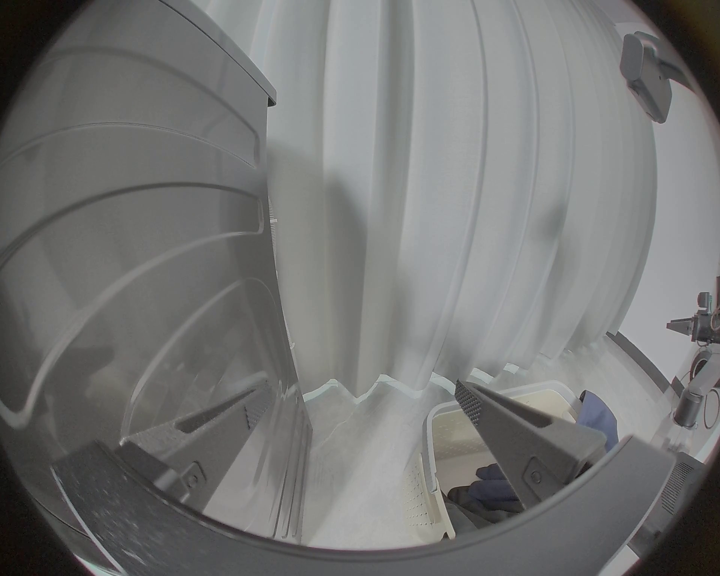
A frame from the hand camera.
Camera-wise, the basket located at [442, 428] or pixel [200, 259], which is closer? pixel [200, 259]
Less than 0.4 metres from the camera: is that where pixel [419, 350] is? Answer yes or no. No.
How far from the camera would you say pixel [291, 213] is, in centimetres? 39.7
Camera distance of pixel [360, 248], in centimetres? 42.1
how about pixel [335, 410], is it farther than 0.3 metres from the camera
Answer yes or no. Yes.
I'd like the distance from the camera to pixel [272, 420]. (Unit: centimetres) 24.8
